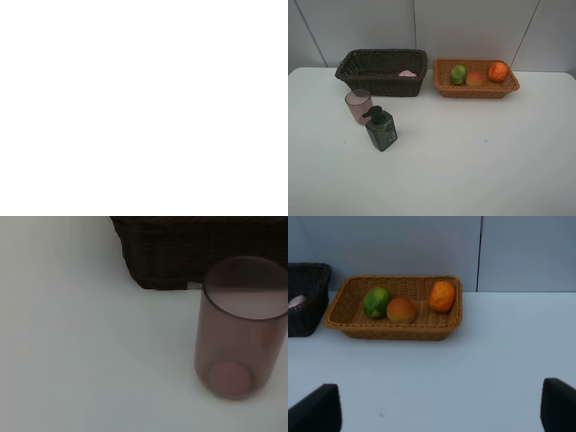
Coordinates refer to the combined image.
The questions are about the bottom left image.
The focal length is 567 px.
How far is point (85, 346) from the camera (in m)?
0.49
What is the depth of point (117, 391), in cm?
46.0
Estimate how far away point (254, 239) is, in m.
0.47
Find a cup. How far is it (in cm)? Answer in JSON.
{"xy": [246, 327], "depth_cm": 38.2}
